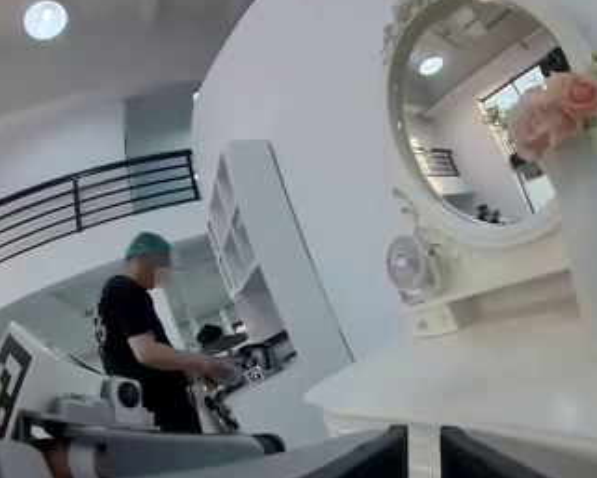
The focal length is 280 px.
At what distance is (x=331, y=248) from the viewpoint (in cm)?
121.0

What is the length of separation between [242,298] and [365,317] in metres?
1.137

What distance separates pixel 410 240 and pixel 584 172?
20.22 inches

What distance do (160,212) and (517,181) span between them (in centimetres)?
384.1

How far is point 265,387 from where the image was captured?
1186 millimetres

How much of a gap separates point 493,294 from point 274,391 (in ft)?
3.412

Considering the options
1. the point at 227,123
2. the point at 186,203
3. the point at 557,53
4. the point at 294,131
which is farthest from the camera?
the point at 186,203

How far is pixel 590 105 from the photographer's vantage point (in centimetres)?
13.4

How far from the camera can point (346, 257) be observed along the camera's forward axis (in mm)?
1119

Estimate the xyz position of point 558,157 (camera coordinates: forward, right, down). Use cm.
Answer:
(18.5, 22.8, -9.1)

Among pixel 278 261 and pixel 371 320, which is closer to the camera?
pixel 371 320

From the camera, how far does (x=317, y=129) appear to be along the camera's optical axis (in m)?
1.139

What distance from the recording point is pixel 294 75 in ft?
4.072

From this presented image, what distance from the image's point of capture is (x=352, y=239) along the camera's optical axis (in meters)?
1.053

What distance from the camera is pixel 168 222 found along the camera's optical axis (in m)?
3.639

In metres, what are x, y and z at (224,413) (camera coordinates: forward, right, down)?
(1.198, -0.390, 0.759)

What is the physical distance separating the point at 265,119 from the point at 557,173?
158.0cm

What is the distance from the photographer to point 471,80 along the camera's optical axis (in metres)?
0.545

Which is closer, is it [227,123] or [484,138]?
[484,138]

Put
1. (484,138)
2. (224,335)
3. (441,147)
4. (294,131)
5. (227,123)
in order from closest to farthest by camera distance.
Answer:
1. (484,138)
2. (441,147)
3. (294,131)
4. (227,123)
5. (224,335)

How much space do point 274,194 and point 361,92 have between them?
0.744 metres

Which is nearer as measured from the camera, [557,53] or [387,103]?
[557,53]

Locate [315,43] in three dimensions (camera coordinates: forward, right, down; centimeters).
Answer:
(106.4, 1.2, -76.6)
